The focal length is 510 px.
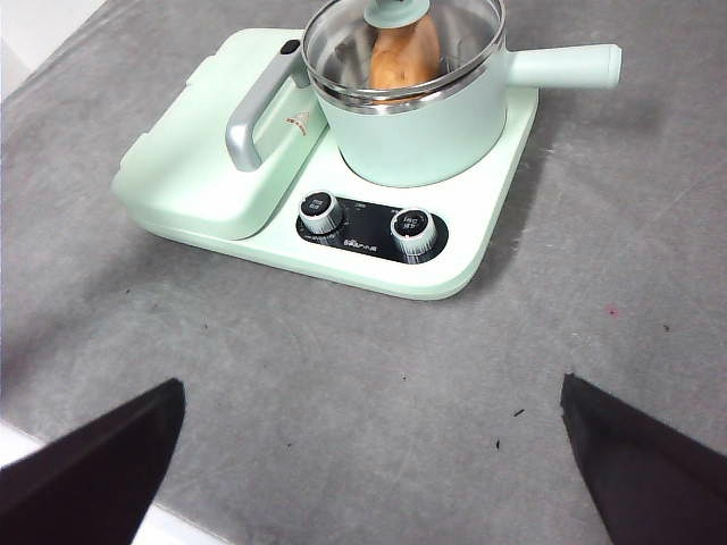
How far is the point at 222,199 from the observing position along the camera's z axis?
1.423ft

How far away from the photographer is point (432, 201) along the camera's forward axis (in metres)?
0.420

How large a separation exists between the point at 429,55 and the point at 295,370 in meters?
0.277

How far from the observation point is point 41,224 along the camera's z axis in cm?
62.1

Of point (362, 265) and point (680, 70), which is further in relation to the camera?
point (680, 70)

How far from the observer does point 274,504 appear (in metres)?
0.372

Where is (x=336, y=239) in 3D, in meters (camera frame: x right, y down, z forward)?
(-0.029, -0.026, 0.421)

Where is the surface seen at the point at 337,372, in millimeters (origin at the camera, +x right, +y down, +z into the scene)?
(-28, 83, 416)

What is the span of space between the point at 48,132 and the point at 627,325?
779mm

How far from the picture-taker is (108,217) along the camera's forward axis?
59.7cm

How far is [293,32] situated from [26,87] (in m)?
0.555

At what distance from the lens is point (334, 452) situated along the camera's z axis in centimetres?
38.2

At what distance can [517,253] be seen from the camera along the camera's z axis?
0.437 meters

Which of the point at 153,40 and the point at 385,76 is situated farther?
the point at 153,40

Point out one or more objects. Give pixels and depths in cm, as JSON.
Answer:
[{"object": "potato", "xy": [400, 55], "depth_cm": 39.3}]

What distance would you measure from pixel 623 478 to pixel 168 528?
1.242 ft

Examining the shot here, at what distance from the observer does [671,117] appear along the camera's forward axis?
1.562 feet

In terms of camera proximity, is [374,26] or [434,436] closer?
[434,436]
